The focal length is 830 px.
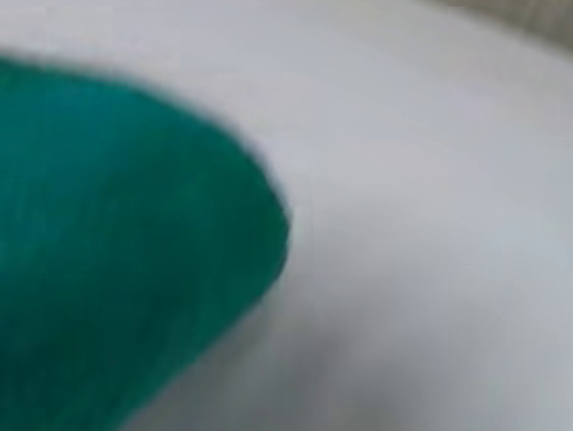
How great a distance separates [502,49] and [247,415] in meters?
0.44

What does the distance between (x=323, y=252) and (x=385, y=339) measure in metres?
0.04

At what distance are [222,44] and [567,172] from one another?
19.0 cm

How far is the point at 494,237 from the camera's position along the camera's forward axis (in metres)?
0.35

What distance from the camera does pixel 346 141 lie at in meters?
0.39

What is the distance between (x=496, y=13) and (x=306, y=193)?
0.39 metres

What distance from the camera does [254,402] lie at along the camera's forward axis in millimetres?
234

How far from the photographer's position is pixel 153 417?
219mm

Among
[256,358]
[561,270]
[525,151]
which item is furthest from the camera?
[525,151]

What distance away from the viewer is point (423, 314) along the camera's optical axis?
0.29 m

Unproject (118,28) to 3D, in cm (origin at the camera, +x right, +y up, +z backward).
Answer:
(-9.2, 10.2, -43.9)

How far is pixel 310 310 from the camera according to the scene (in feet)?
0.90

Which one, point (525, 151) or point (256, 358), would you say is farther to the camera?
point (525, 151)

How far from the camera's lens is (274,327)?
0.860ft

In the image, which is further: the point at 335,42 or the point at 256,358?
the point at 335,42

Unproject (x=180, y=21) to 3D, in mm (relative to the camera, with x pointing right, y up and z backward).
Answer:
(-61, 113, -471)

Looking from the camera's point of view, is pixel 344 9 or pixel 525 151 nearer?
pixel 525 151

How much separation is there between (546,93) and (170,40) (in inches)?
9.55

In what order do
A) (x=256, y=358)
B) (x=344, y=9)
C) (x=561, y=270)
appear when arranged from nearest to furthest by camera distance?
(x=256, y=358) < (x=561, y=270) < (x=344, y=9)

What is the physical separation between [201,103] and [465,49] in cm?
25.8

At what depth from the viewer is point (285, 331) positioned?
0.26m

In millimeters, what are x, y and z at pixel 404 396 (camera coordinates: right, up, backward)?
(33, -51, -253)

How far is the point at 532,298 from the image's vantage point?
317 mm
